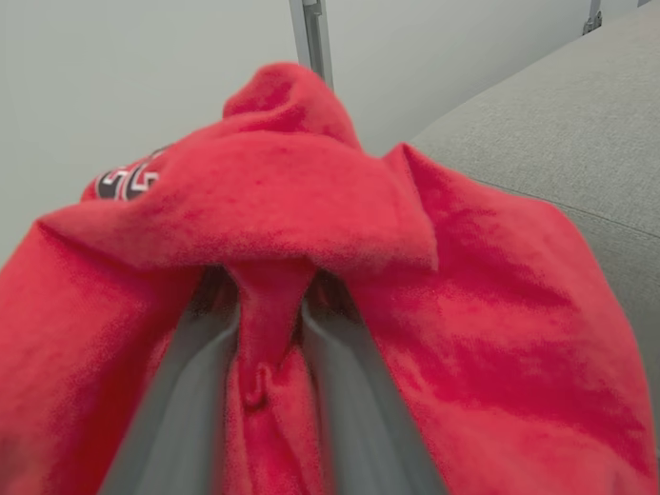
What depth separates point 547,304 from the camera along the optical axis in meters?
0.093

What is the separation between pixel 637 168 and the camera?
1.486 ft

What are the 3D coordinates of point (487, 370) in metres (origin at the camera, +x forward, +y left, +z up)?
(0.092, -0.029, -0.023)

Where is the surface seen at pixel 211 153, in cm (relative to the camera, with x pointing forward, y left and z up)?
(7.8, 2.0, 1.6)

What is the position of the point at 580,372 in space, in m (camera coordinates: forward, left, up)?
(0.091, -0.046, -0.023)

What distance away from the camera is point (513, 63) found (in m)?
1.198

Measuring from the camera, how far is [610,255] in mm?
432

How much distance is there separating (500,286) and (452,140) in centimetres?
51.4

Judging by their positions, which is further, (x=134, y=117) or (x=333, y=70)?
(x=333, y=70)

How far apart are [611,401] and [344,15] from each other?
78.0 centimetres

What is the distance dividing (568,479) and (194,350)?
6.7 cm

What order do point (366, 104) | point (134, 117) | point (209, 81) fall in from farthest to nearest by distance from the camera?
point (366, 104), point (209, 81), point (134, 117)

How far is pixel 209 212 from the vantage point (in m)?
0.074

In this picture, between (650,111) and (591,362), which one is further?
(650,111)

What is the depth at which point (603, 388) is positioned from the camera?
9.1cm

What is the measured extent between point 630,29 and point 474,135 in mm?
414

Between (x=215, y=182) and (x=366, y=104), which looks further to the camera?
(x=366, y=104)

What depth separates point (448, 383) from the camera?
91 millimetres

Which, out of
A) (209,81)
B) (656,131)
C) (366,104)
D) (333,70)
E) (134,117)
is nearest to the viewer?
(656,131)

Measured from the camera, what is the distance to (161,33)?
546mm

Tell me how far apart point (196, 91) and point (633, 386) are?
619 mm

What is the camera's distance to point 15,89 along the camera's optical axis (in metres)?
0.455

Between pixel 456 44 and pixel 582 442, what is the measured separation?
1.050 meters
